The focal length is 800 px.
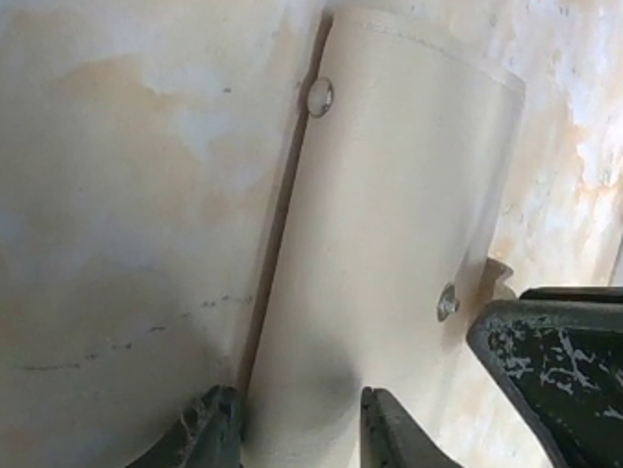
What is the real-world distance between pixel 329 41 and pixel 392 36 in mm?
11

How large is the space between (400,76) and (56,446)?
0.284 ft

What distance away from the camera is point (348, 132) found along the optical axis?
144 mm

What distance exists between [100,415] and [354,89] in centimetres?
7.0

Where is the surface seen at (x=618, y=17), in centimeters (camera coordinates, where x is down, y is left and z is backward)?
(-7.1, -10.1, -27.2)

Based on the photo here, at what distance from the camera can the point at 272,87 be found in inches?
5.53

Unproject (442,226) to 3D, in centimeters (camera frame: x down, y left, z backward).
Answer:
(-0.1, -2.7, -16.8)

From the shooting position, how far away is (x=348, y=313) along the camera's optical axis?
0.502 feet

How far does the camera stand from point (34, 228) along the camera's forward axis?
0.11 metres

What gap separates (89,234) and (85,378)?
2.3 cm

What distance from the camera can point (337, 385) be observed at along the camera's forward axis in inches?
6.15

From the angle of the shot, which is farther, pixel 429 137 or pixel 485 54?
pixel 485 54

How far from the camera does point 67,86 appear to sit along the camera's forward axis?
0.350ft

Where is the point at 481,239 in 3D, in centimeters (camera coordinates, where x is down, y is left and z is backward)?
(0.2, -3.9, -18.5)

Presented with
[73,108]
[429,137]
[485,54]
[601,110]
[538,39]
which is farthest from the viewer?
[601,110]

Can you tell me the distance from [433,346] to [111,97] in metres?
0.10

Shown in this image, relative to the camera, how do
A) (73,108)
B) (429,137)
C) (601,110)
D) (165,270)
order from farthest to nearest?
(601,110), (429,137), (165,270), (73,108)

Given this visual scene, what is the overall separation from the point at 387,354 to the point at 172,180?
6.3 cm

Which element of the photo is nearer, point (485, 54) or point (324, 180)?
point (324, 180)

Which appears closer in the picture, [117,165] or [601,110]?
[117,165]

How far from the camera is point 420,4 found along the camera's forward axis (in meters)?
0.17

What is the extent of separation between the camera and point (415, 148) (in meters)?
0.15

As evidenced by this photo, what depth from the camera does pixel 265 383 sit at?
149mm
